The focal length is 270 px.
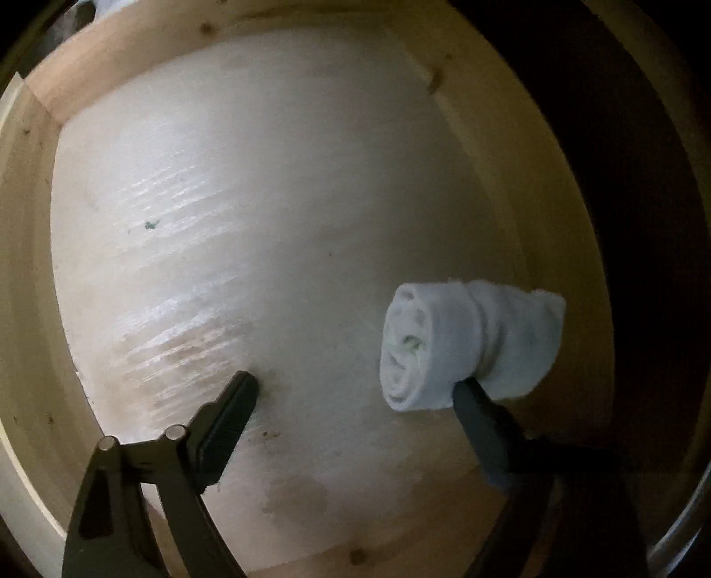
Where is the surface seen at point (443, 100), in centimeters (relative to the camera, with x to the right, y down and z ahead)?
(6.4, -14.6, 15.1)

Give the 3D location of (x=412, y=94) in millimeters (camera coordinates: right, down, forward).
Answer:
(42, -152, 155)

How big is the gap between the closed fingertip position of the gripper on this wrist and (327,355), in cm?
2.1

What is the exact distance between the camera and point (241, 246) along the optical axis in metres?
0.13

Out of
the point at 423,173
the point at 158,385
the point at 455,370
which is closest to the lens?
the point at 455,370

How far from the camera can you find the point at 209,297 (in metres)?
0.12

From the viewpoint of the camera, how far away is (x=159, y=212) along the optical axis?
0.379 ft

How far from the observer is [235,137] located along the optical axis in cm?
12.5

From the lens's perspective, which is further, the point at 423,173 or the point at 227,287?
the point at 423,173

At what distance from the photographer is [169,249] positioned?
0.12 metres

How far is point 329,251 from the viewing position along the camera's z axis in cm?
14.1

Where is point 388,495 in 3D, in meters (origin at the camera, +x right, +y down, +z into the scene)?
(0.022, 0.126, 0.146)

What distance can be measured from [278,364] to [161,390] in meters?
0.07

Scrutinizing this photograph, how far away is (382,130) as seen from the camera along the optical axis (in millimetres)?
149

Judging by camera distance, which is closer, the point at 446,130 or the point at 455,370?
the point at 455,370

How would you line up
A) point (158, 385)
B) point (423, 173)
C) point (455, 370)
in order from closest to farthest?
point (455, 370)
point (158, 385)
point (423, 173)

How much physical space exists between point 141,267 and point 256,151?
9.0 cm

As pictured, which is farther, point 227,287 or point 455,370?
point 227,287

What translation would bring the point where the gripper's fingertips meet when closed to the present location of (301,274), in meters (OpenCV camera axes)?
(-0.028, -0.051, 0.008)

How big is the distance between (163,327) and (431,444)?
0.17 m

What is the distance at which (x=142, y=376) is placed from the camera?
0.371 feet

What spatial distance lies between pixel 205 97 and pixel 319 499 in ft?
0.86

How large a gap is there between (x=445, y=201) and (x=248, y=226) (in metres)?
0.12

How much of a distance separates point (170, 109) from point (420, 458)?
0.914 feet

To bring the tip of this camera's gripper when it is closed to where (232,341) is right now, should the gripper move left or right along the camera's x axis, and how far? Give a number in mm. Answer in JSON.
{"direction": "left", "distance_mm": 62}

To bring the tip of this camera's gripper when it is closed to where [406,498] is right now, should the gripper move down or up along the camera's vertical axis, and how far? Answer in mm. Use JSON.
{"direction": "down", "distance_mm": 95}

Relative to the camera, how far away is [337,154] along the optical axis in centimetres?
14.4
